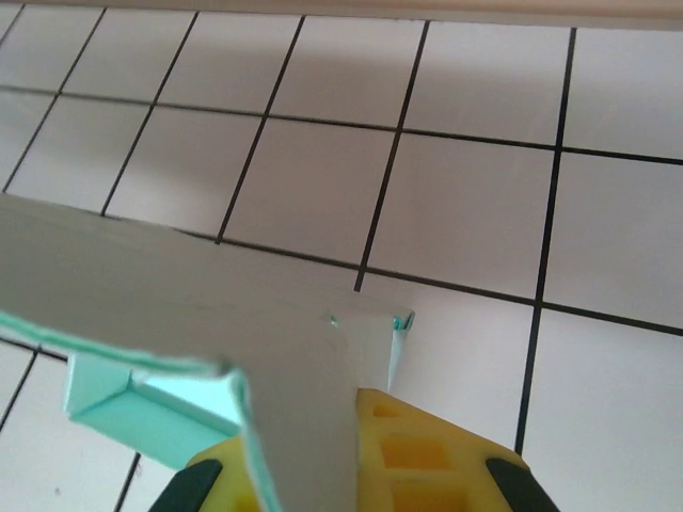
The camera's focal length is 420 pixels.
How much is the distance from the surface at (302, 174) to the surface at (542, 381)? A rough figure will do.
Estimated: 8 inches.
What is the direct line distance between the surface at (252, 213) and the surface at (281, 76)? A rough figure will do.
About 5 inches, straight-line.
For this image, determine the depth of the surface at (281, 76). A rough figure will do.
That's 13 inches.
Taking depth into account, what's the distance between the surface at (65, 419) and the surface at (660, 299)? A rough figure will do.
Close to 14 inches.
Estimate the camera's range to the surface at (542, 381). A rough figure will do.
Close to 8 inches.
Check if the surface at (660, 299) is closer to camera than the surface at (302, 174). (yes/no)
Yes
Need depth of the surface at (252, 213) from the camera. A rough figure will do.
That's 11 inches.
